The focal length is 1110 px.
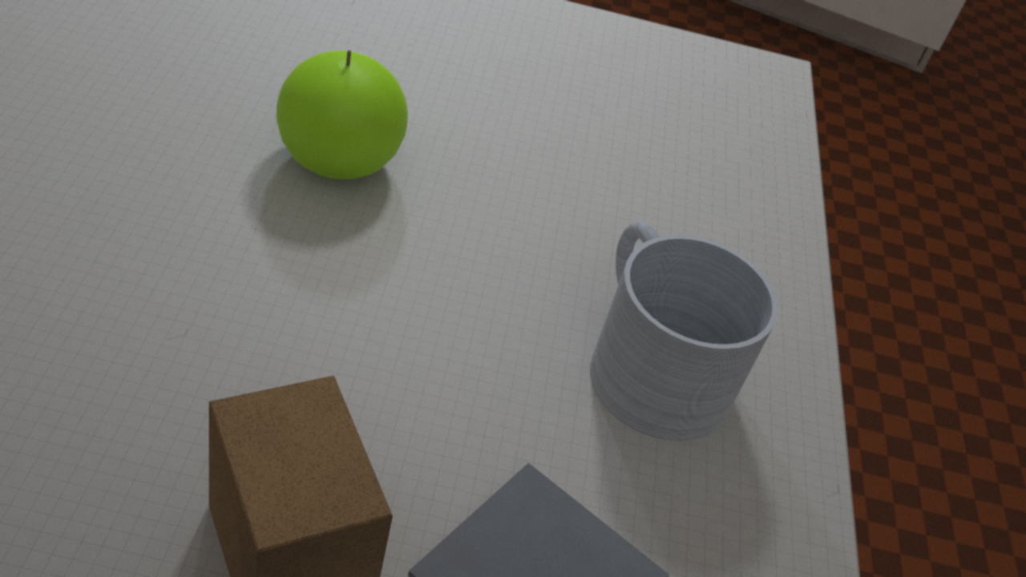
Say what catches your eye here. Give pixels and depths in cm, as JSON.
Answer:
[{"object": "mug", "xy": [693, 304], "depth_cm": 66.0}]

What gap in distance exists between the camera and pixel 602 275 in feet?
2.329

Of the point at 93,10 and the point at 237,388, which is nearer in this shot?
the point at 237,388

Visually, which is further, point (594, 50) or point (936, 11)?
point (936, 11)

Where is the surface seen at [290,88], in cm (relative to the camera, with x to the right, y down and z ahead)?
(-13.7, -12.3, 68.4)

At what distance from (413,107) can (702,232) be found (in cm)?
22.4

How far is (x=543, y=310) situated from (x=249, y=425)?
0.244 m

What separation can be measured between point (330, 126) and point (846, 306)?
1199 mm

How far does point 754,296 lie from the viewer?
0.624 m

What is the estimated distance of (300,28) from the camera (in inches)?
33.11

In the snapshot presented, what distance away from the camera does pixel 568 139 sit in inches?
31.74

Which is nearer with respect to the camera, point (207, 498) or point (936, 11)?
point (207, 498)

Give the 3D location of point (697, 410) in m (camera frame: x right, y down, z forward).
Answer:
(0.101, 0.067, 0.606)

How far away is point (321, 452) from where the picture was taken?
18.66 inches

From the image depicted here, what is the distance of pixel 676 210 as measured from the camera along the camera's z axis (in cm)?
77.2

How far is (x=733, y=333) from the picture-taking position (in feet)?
2.124

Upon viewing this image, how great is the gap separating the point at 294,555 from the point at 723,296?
1.002 ft

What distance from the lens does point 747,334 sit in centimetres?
63.3
